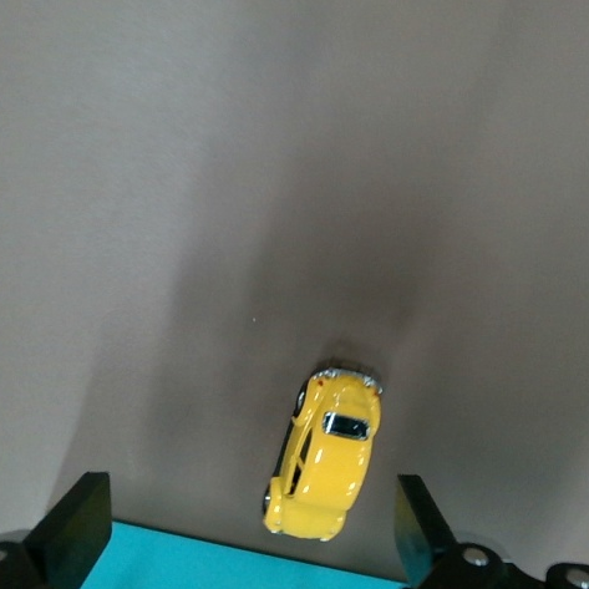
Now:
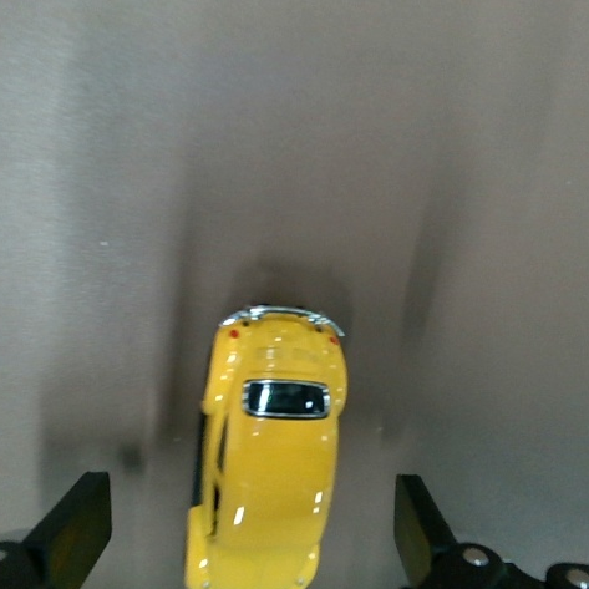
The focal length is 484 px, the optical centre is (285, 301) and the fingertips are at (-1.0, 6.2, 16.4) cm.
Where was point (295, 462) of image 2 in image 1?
[343, 463]
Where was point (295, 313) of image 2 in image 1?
[356, 375]
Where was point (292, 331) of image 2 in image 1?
[352, 386]
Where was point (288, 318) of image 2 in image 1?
[351, 378]
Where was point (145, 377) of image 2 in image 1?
[260, 396]
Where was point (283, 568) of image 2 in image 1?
[323, 522]
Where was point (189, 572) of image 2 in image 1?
[268, 513]
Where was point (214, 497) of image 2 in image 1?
[294, 474]
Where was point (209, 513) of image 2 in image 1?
[289, 482]
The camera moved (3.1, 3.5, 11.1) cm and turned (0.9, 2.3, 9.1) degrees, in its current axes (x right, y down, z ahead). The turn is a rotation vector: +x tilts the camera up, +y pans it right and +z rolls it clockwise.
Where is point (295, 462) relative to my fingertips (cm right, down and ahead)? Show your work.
Same point in image 1: (343, 463)
Lens distortion: small
Corrected for the turn = (343, 463) rotated by (-0.9, -2.3, -9.1) degrees = (349, 461)
Shift in x = 349 − 295 = 54 px
Pixels from centre = 349 − 285 = 64 px
Depth = (focal length × move right − pixels from centre × move ahead) / shift = (484 × 3.1 − 64 × 11.1) / 54 = (1500.4 − 710.4) / 54 = 790 / 54 = 14.6 cm
Right of the camera = (x − centre x) × depth / focal length = (295 − 285) × 14.6 / 484 = 0.3 cm
Down from the camera = (y − centre y) × depth / focal length = (462 − 301) × 14.6 / 484 = 4.9 cm
Offset = (right, down, depth) − fingertips = (0.3, 4.9, 14.6) − (-1.0, 6.2, 16.4) = (1.3, -1.3, -1.8) cm
If I closed now, would that point be between the fingertips? maybe
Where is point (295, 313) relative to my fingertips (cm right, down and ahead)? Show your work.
Same point in image 1: (356, 375)
Lens distortion: small
Corrected for the turn = (356, 375) rotated by (-0.9, -2.3, -9.1) degrees = (348, 372)
Shift in y = 372 − 313 = 59 px
Pixels from centre = 372 − 301 = 71 px
Depth = (focal length × move down − pixels from centre × move ahead) / shift = (484 × 3.5 − 71 × 11.1) / 59 = (1694 − 788.1) / 59 = 905.9 / 59 = 15.4 cm
Right of the camera = (x − centre x) × depth / focal length = (295 − 285) × 15.4 / 484 = 0.3 cm
Down from the camera = (y − centre y) × depth / focal length = (313 − 301) × 15.4 / 484 = 0.4 cm
Offset = (right, down, depth) − fingertips = (0.3, 0.4, 15.4) − (-1.0, 6.2, 16.4) = (1.3, -5.8, -1.0) cm
If I closed now, would that point be between the fingertips? no
